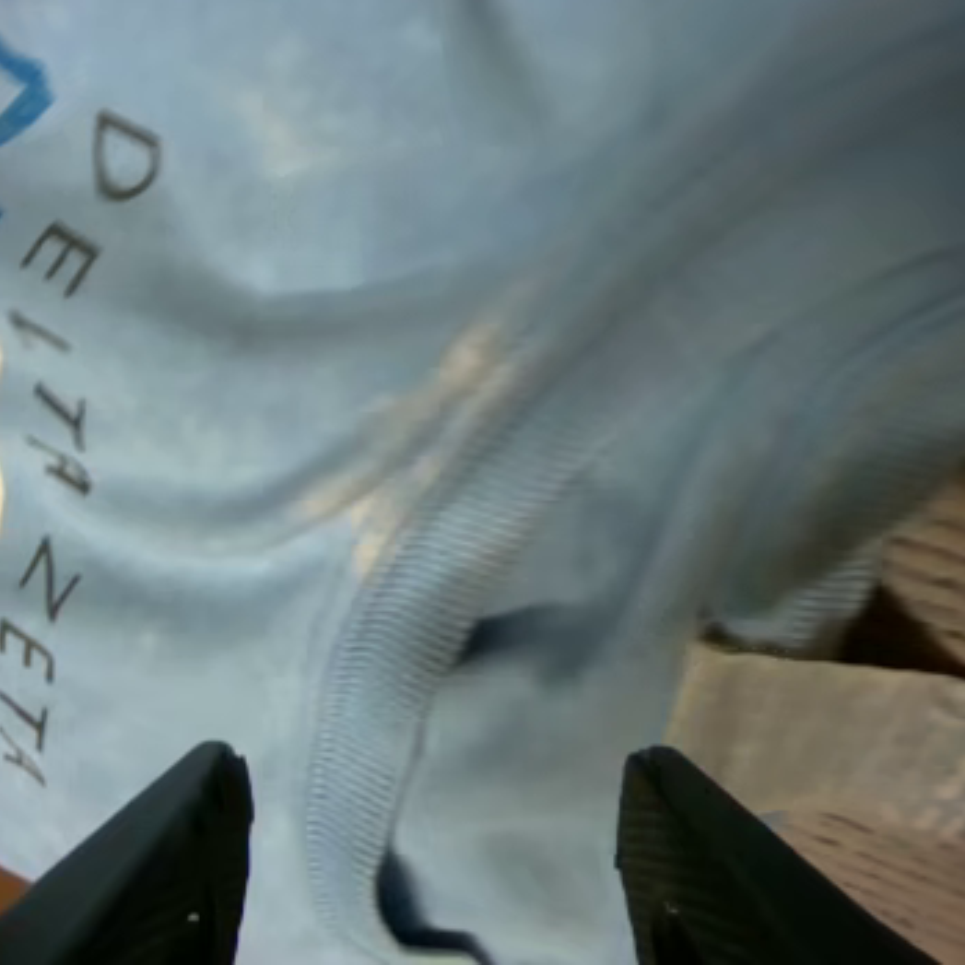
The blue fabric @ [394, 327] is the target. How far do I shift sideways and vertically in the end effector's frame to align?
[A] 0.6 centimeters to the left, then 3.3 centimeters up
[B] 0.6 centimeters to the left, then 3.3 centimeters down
A
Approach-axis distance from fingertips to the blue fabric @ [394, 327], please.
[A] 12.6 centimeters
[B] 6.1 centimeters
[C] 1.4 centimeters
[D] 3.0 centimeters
B
